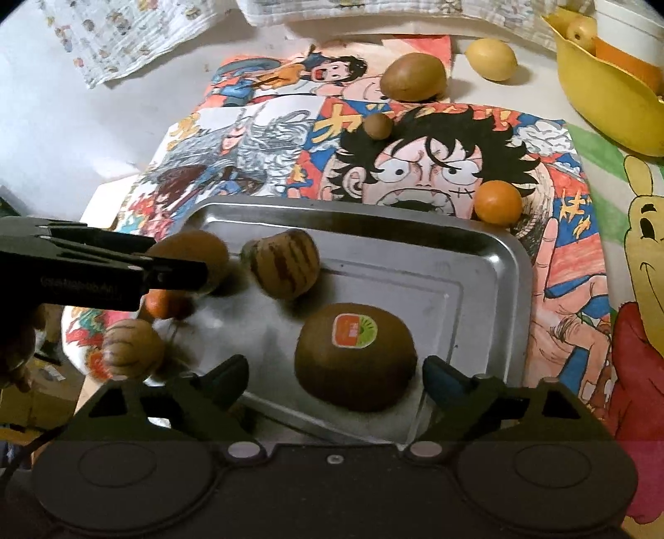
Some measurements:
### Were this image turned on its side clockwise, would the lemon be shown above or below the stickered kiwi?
Below

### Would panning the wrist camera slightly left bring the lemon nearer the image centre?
No

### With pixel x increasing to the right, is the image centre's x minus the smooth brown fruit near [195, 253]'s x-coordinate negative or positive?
Positive

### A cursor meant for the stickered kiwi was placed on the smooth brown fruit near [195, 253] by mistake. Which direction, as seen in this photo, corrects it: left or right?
Right

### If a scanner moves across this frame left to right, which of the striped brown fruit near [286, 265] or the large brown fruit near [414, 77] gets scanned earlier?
The striped brown fruit

